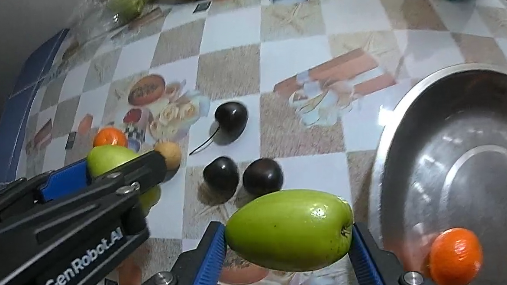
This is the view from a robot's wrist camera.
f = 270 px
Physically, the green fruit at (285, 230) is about 5.4 cm in length.
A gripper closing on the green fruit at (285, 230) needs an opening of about 3.3 cm.
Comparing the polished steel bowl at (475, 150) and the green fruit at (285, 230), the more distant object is the polished steel bowl.
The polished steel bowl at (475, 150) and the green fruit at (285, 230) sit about 18.0 cm from each other.
